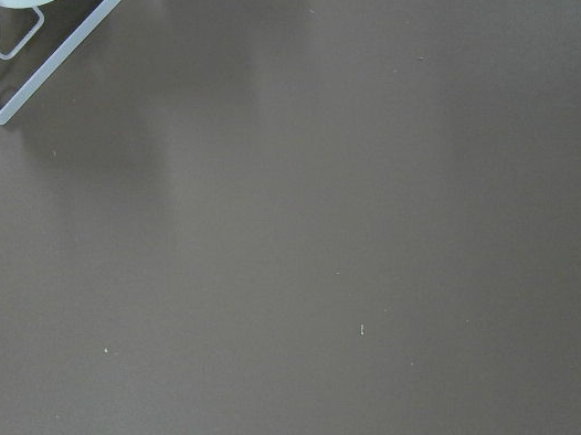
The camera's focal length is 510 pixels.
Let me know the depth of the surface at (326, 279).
374 mm or so.
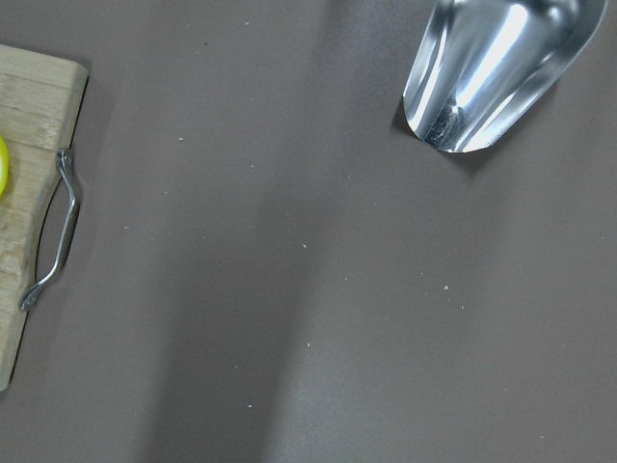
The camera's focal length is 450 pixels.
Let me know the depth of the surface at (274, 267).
307 mm or so.
